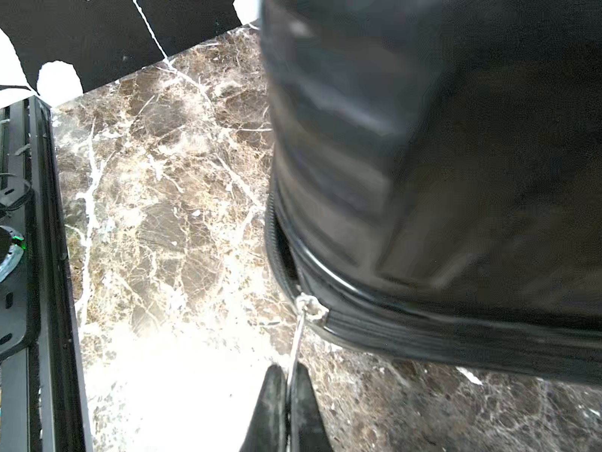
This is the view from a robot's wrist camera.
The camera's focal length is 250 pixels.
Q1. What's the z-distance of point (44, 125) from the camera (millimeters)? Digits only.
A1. 348

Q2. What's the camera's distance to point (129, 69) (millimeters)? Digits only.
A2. 434

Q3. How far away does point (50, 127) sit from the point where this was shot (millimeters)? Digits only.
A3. 347

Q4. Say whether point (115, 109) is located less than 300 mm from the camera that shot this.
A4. no

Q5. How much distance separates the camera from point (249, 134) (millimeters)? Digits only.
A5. 313

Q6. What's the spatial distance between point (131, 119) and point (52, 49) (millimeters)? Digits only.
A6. 192

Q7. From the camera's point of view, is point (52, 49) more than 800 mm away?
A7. no

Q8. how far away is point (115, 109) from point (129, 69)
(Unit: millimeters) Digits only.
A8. 126

